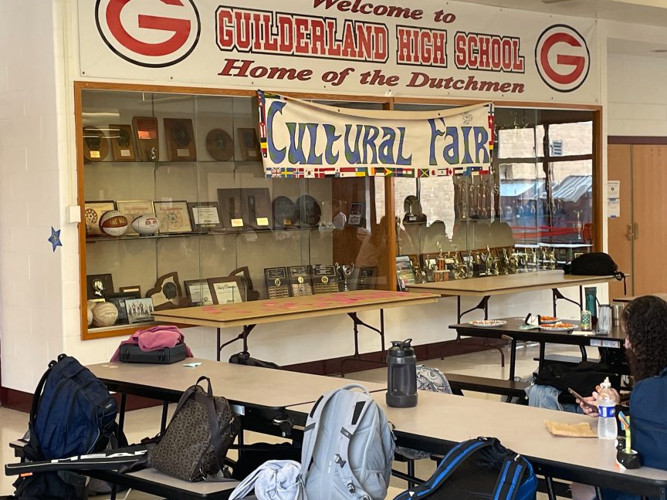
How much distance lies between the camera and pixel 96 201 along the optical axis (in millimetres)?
7095

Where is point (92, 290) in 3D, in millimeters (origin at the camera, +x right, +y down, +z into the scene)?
(-1716, 288, 7045)

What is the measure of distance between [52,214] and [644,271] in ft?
25.9

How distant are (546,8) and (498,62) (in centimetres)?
82

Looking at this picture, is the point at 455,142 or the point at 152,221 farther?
the point at 455,142

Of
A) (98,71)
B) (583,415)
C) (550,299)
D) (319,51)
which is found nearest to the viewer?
(583,415)

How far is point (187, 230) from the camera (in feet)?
24.8

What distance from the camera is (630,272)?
12129mm

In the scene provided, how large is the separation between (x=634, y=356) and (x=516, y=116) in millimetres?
5936

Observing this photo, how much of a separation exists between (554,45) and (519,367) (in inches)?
136

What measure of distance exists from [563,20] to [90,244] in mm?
5563

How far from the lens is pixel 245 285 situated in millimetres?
7927

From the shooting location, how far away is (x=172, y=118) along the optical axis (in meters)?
7.44

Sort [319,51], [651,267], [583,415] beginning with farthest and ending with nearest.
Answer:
[651,267]
[319,51]
[583,415]

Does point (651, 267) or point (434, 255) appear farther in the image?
point (651, 267)

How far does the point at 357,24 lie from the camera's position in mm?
8439

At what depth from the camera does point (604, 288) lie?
10.5m

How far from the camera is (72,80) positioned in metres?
6.82

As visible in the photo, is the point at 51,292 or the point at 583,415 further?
the point at 51,292

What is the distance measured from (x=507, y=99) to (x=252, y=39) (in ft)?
9.97

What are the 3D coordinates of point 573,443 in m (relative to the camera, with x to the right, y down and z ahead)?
(0.79, 0.64, 3.29)

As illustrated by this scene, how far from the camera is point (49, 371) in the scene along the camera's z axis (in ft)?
14.4

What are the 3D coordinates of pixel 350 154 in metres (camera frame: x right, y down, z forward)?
(0.14, -0.80, 8.36)
